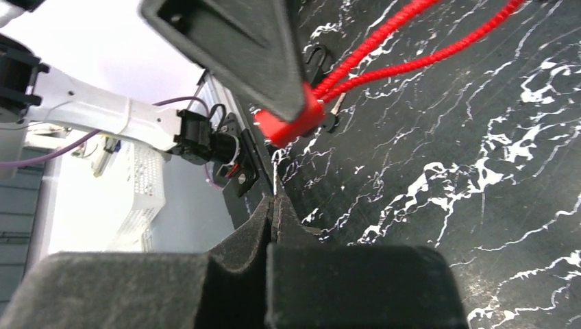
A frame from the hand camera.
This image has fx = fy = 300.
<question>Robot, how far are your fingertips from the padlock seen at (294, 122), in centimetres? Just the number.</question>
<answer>4.1</answer>
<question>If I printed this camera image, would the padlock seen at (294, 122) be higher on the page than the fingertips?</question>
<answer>yes</answer>
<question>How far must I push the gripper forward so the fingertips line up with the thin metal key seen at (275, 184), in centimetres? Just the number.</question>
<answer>22.1</answer>
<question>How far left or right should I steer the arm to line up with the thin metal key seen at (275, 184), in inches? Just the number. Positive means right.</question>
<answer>-0.6</answer>
